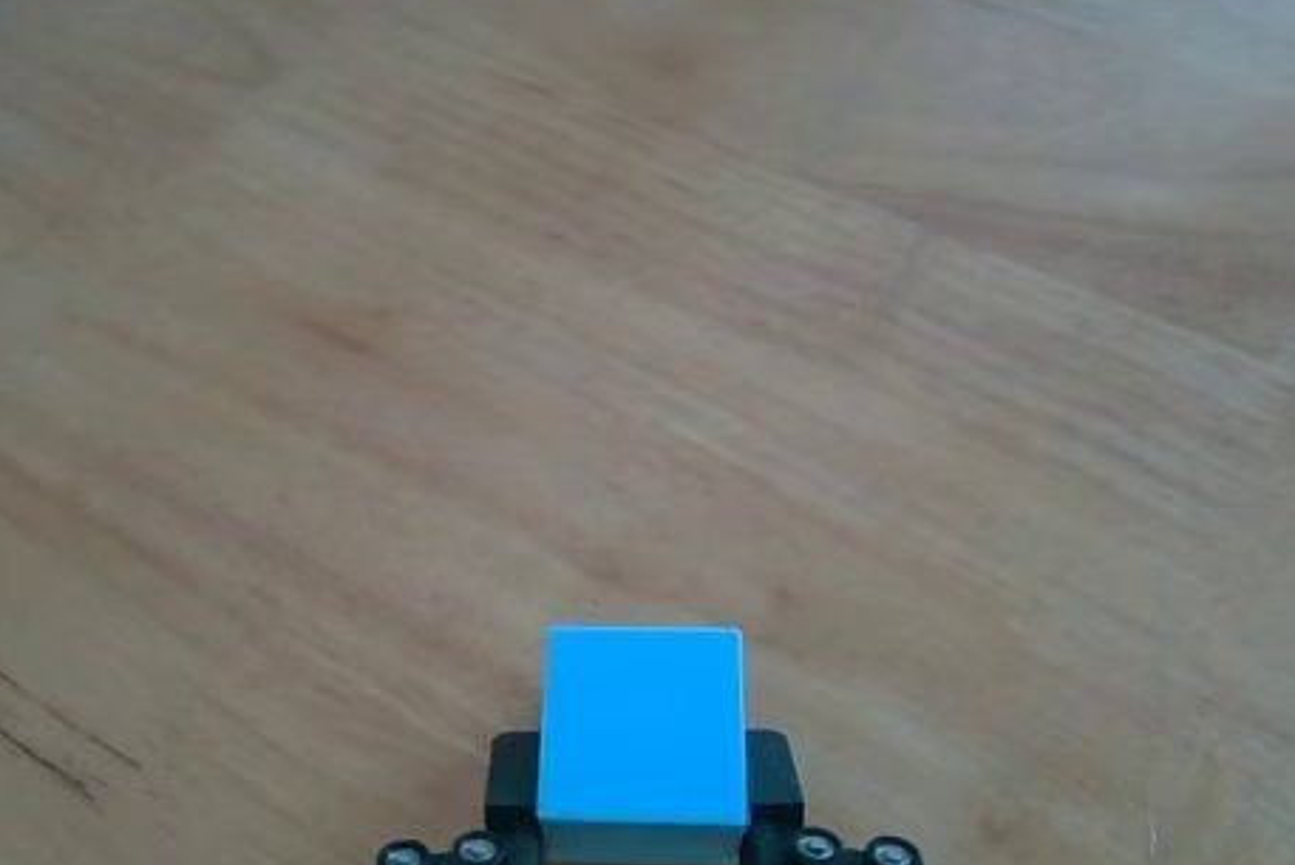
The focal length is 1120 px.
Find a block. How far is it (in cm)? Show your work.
Location: (644, 730)
Opposite edges: (643, 628), (643, 863)
Size in pixels = 863 - 628 = 235 px
Real size ~ 3.5 cm
Depth = focal length * real size / size in pixels = 1120 * 3.5 / 235 = 16.7 cm
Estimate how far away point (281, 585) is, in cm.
21.5
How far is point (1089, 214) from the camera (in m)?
0.247
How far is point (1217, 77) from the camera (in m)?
0.265
